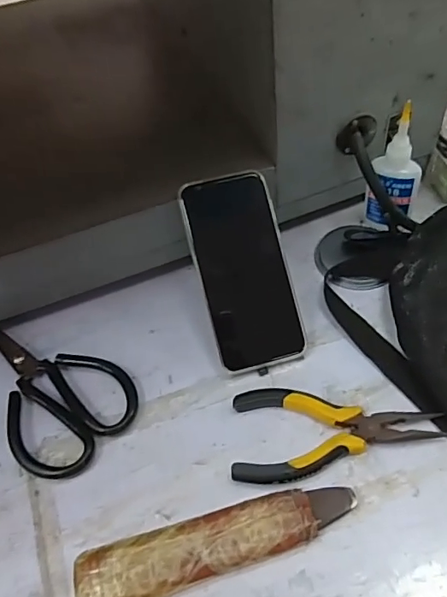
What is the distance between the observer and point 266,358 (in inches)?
16.27

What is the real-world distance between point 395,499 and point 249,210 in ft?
0.817

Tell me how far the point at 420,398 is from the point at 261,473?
13.8 centimetres

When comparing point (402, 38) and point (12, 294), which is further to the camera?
point (12, 294)

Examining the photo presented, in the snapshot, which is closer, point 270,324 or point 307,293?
point 270,324

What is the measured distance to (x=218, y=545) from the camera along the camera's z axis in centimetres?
32.6

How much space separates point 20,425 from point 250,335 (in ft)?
0.655

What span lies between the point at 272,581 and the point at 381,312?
234mm

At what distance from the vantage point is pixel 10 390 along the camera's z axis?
1.385 feet

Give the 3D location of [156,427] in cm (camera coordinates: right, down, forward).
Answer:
(-5.3, 10.3, 40.0)

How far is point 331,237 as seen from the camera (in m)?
0.505

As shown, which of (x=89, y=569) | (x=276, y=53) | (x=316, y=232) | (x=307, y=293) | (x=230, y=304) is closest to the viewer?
(x=89, y=569)

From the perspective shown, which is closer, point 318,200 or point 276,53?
point 276,53

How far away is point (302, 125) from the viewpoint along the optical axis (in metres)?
0.417

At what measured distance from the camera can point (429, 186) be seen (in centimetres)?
53.0

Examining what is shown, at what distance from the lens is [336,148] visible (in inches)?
17.81

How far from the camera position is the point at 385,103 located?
17.23 inches

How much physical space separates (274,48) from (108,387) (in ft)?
0.980

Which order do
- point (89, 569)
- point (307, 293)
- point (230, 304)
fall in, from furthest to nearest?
point (307, 293) → point (230, 304) → point (89, 569)

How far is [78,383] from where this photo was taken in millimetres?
428

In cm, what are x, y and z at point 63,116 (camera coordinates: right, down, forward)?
(-18.0, -20.6, 57.0)

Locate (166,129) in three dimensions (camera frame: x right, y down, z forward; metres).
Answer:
(-0.061, -0.182, 0.537)

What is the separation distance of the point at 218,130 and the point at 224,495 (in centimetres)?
34.8
